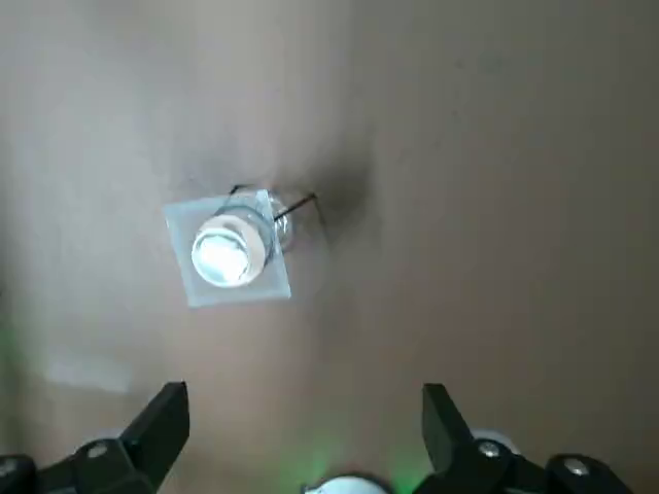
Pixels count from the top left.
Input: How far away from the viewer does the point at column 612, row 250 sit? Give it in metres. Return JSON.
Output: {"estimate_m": 0.488}
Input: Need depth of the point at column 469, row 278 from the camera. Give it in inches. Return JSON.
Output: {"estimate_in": 21.0}
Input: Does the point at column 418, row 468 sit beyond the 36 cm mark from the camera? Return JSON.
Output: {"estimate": true}
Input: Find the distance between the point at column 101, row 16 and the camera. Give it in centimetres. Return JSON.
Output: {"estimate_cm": 51.3}
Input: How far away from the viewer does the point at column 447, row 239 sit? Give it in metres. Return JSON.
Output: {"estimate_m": 0.523}
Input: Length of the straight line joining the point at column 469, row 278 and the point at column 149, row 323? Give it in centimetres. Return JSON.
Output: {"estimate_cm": 51.0}
